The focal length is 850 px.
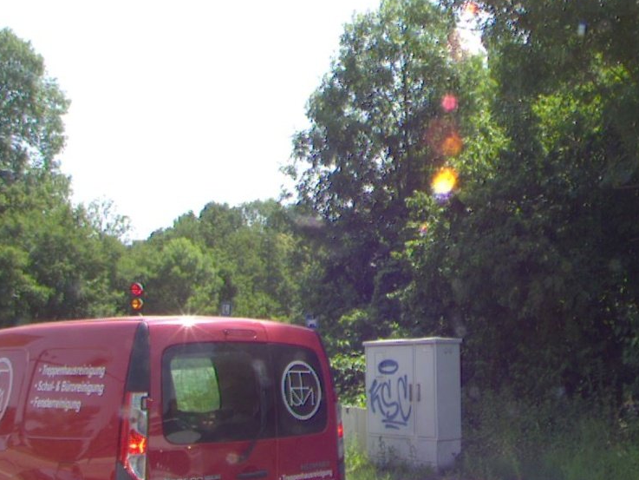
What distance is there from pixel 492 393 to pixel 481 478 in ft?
10.1

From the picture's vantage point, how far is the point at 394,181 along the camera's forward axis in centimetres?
1900

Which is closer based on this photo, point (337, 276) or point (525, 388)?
point (525, 388)

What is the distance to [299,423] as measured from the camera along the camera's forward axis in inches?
208

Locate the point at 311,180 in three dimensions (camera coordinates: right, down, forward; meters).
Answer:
(-0.15, -1.32, 20.30)

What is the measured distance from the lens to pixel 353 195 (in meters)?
19.0

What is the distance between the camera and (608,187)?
1284cm

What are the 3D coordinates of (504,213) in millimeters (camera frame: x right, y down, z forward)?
(2846, -396, 13030)

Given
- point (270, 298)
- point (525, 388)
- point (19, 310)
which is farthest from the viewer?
point (270, 298)

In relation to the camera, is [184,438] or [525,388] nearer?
[184,438]

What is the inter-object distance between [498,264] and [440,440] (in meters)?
3.10

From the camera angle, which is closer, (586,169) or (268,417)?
(268,417)

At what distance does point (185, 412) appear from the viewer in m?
4.63

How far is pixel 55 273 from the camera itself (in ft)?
185

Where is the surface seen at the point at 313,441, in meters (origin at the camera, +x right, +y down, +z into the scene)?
(-0.04, 1.19, 5.18)

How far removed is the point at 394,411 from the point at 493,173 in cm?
460

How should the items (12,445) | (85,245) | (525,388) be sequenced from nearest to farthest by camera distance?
1. (12,445)
2. (525,388)
3. (85,245)

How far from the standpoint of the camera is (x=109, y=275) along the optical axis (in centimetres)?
6178

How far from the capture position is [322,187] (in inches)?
788

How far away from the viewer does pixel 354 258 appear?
66.1 feet

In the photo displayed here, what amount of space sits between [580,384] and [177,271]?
55.1 metres

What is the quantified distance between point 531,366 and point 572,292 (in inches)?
64.9

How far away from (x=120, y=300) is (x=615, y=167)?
52.8m
